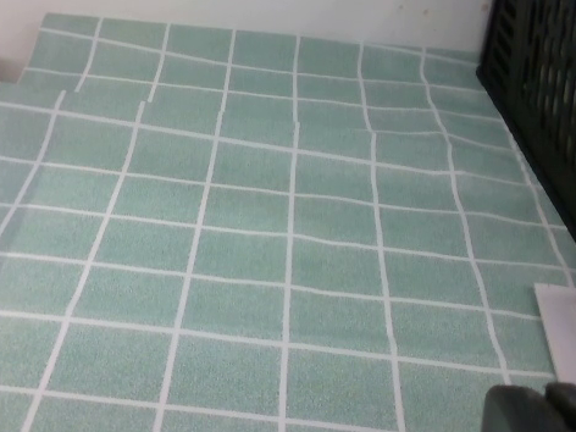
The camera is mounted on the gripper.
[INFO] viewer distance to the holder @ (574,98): 16.8 in
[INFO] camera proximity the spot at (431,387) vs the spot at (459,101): The spot at (431,387)
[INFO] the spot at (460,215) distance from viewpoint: 16.7 in
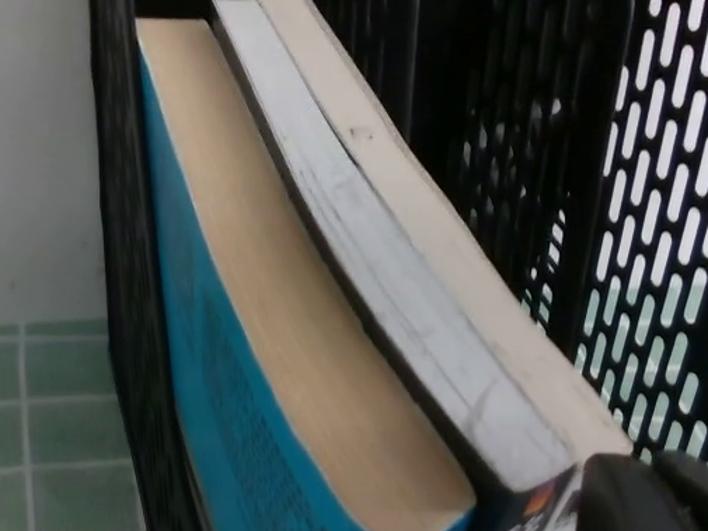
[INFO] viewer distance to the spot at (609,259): 16.1 in
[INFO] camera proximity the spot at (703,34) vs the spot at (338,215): The spot at (338,215)
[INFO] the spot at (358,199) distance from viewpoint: 7.1 in
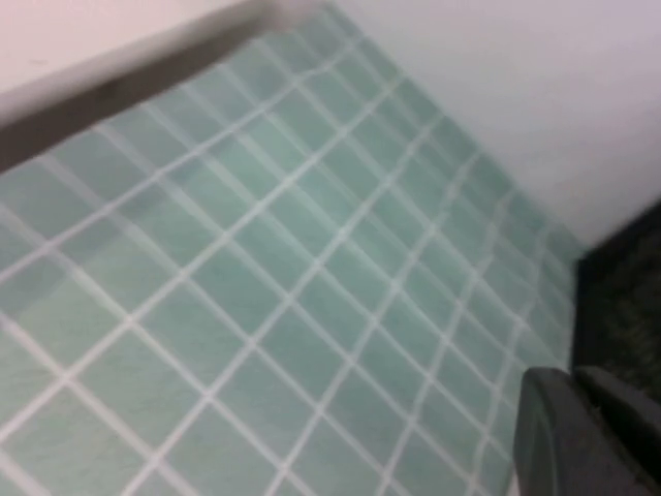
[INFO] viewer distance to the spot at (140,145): 13.9 in
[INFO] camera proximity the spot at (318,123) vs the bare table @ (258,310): The bare table @ (258,310)
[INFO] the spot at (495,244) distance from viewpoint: 20.7 in
